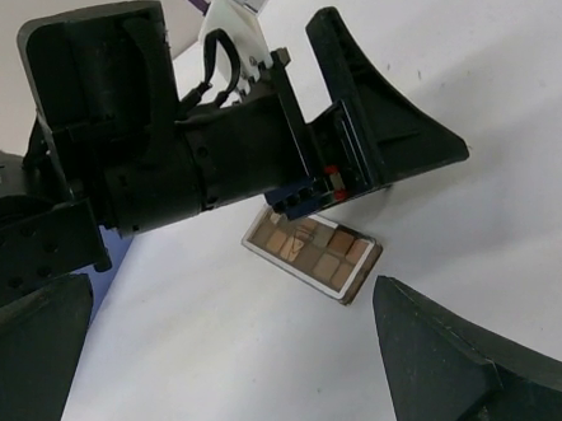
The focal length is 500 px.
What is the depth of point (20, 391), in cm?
10.6
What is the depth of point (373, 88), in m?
0.276
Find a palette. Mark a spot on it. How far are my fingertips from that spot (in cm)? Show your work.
Where the fingertips would meet: at (229, 289), depth ≈ 14.9 cm
Palette: at (323, 253), depth ≈ 38.4 cm
Forward = object depth − fingertip depth = 38.4 − 14.9 = 23.5 cm
Right of the fingertips ≈ 6.3 cm
Down from the fingertips ≈ 0.3 cm
Straight-line distance = √(forward² + right² + down²) = √(23.5² + 6.3² + 0.3²) = 24.3 cm
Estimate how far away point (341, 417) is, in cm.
31.8
